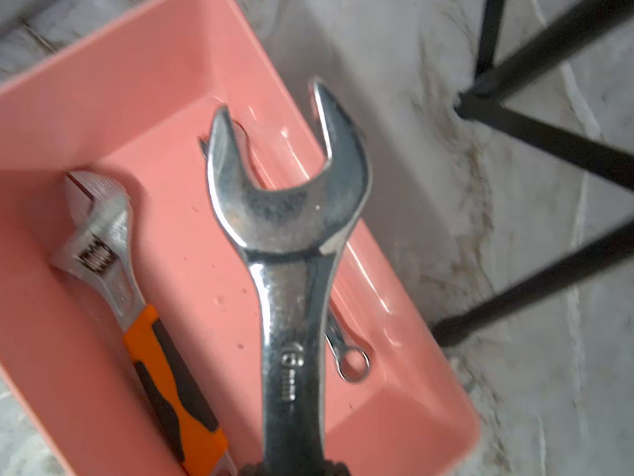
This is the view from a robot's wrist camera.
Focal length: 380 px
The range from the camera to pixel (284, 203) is 8.6 centimeters.
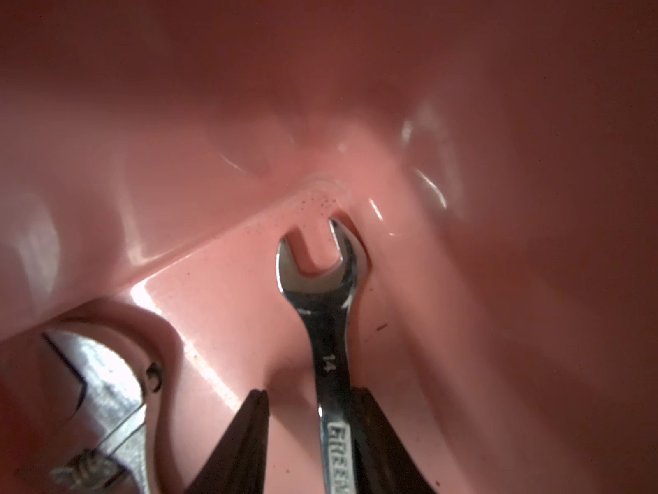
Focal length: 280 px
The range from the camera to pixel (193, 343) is 9.7 centimeters.
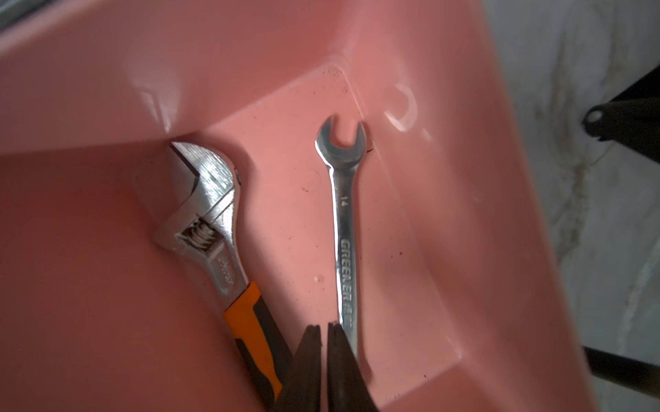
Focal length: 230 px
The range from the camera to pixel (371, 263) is 15.2 centimeters.
